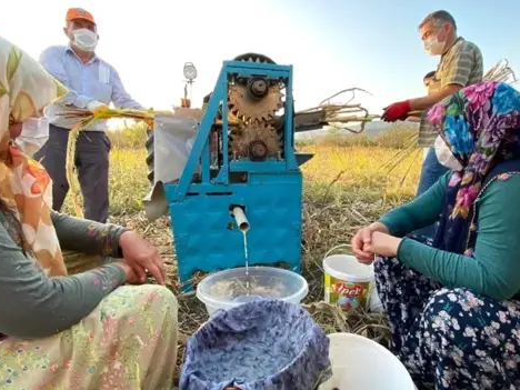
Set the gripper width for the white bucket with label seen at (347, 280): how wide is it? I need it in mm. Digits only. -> 235
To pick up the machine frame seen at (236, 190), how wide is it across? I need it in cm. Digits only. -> 62.2
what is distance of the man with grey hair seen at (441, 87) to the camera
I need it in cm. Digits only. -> 235.6
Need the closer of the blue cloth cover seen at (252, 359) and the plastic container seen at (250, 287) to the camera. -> blue cloth cover
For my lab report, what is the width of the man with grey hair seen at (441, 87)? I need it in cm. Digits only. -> 45.9
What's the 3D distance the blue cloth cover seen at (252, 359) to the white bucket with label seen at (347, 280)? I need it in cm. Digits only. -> 73.2
